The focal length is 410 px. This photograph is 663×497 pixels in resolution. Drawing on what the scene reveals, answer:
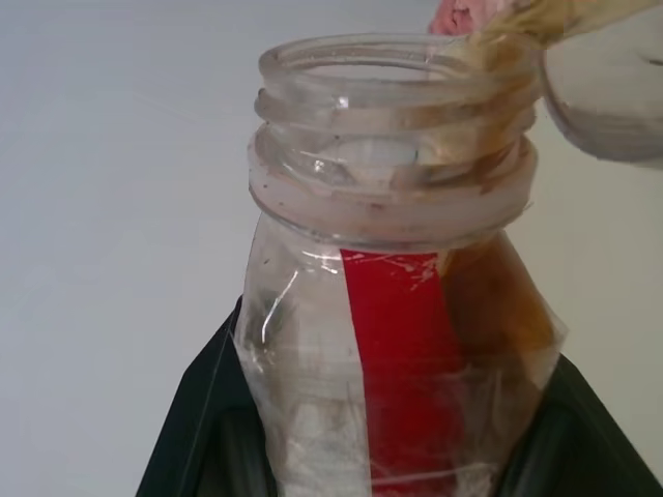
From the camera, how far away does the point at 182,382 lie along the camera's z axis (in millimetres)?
65

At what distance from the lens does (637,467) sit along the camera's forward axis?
62mm

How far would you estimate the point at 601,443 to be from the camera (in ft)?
0.200

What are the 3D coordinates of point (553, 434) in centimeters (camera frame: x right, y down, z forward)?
(3.4, 2.9, 6.4)

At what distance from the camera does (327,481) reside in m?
0.066

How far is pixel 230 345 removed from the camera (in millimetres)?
70

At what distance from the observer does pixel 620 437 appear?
64 mm

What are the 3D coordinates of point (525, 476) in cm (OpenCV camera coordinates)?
(3.1, 3.6, 6.6)

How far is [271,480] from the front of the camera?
0.065m

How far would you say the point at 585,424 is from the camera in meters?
0.063

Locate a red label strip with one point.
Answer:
(399, 342)
